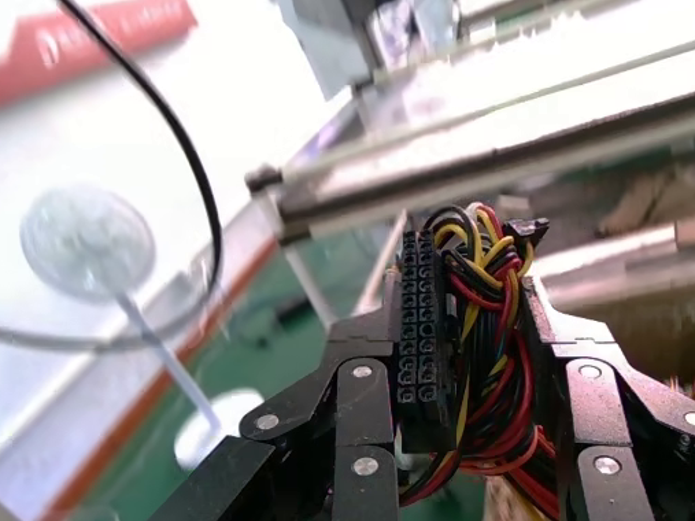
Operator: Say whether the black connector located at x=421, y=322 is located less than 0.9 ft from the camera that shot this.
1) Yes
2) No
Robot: 1)
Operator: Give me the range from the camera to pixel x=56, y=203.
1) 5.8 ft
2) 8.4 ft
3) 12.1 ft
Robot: 1)
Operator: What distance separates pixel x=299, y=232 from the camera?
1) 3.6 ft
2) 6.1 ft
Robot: 1)
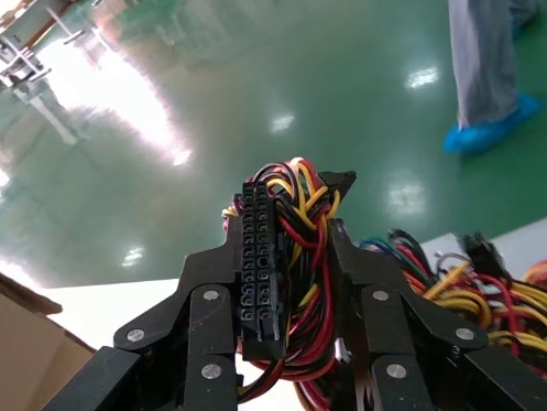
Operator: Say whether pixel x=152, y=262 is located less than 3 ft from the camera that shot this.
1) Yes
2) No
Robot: 2)
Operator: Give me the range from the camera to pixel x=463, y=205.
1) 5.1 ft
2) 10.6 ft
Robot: 1)
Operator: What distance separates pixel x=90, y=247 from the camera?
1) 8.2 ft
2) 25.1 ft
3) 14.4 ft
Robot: 1)
